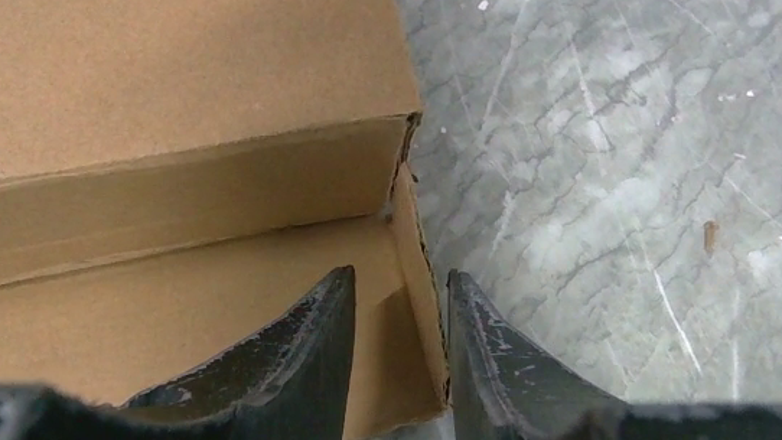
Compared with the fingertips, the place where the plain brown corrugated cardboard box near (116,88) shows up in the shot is higher.
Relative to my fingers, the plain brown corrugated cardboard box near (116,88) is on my left.
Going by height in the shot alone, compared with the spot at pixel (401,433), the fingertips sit higher.
